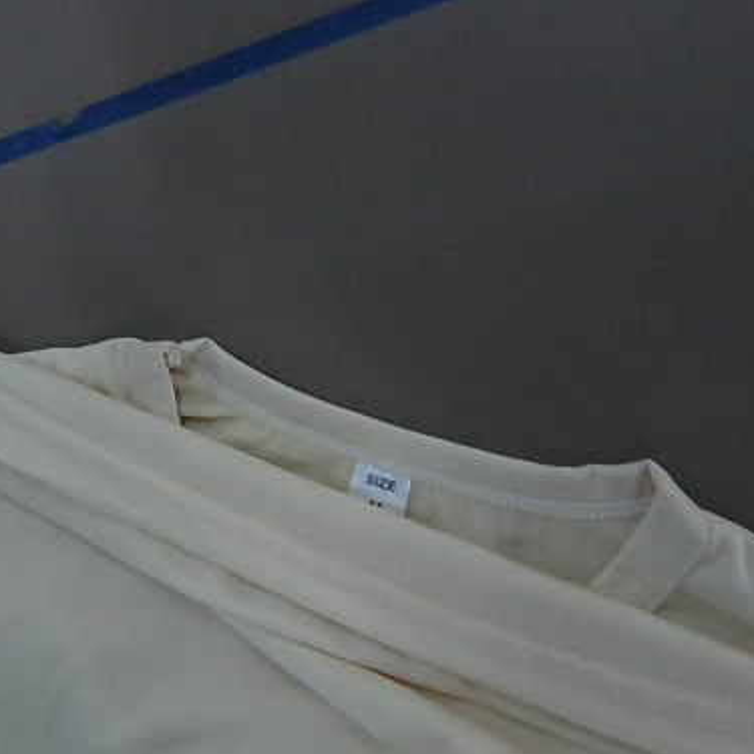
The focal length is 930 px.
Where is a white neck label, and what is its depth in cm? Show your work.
Pixel: (381, 487)
Edges: (350, 477), (408, 495)
Apparent span = √((408 - 350)² + (495 - 477)²) = 61 px
True span ≈ 2.0 cm
Distance = focal length · true span / apparent span = 930 · 2.0 / 61 = 30.5 cm
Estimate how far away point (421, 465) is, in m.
0.31
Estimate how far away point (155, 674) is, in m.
0.33
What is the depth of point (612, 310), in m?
0.29
